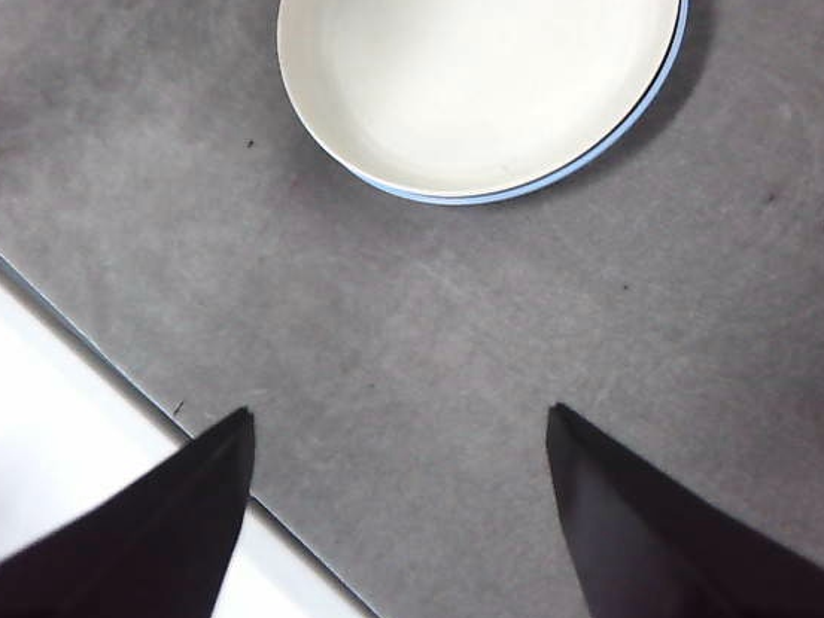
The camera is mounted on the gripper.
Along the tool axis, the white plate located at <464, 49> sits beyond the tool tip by 0.273 metres.
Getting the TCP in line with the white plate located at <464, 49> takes 0.035 metres right and 0.051 metres up.
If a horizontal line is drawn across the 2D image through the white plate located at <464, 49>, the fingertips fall below it.
